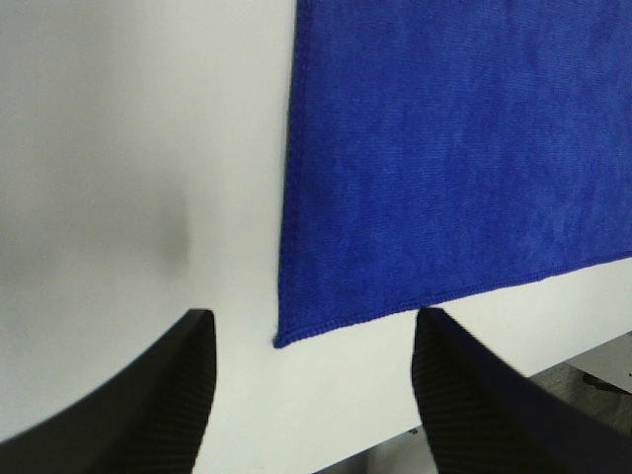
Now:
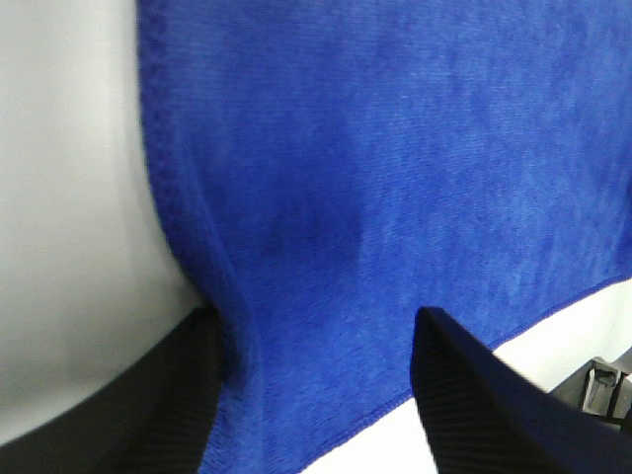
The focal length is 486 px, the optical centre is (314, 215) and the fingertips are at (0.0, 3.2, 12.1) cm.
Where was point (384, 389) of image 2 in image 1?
[448, 278]
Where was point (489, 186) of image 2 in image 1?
[538, 122]
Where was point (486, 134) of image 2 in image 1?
[536, 76]
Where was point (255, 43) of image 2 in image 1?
out of view
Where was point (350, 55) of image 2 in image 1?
out of view
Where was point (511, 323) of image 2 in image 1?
[556, 259]
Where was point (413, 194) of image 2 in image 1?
[477, 112]
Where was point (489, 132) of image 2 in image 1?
[538, 75]
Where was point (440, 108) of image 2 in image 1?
[499, 44]
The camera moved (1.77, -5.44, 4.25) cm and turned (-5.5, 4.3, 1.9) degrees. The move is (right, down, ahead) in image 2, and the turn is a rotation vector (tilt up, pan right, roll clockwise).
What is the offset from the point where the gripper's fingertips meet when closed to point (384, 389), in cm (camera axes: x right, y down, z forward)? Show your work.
Match in image 1: (448, 278)
Lens distortion: small
With the camera's turn undone = (448, 278) rotated by (5.5, -4.3, -1.9) degrees = (410, 227)
Disparity in y = 227 − 389 = -162 px
Pixels from centre = 227 − 215 = 12 px
Depth = (focal length × move down − pixels from centre × move ahead) / disparity = (486 × (-5.44) − 12 × 4.25) / (-162) = (-2643.84 − 51) / (-162) = -2694.84 / (-162) = 16.6 cm
Right of the camera = (x − centre x) × depth / focal length = (384 − 314) × 16.6 / 486 = 2.4 cm
Down from the camera = (y − centre y) × depth / focal length = (389 − 215) × 16.6 / 486 = 5.9 cm
Offset = (right, down, depth) − fingertips = (2.4, 5.9, 16.6) − (0.0, 3.2, 12.1) = (2.4, 2.7, 4.5) cm
If I closed now, would that point be between the fingertips? no
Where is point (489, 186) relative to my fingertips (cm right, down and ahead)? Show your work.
Match in image 1: (538, 122)
Lens distortion: small
With the camera's turn undone = (538, 122) rotated by (5.5, -4.3, -1.9) degrees = (496, 69)
Disparity in y = 69 − 186 = -117 px
Pixels from centre = 69 − 215 = -146 px
Depth = (focal length × move down − pixels from centre × move ahead) / disparity = (486 × (-5.44) − (-146) × 4.25) / (-117) = (-2643.84 − (-620.5)) / (-117) = -2023.34 / (-117) = 17.3 cm
Right of the camera = (x − centre x) × depth / focal length = (489 − 314) × 17.3 / 486 = 6.2 cm
Down from the camera = (y − centre y) × depth / focal length = (186 − 215) × 17.3 / 486 = -1.0 cm
Offset = (right, down, depth) − fingertips = (6.2, -1.0, 17.3) − (0.0, 3.2, 12.1) = (6.2, -4.2, 5.2) cm
If I closed now, would that point be between the fingertips? no
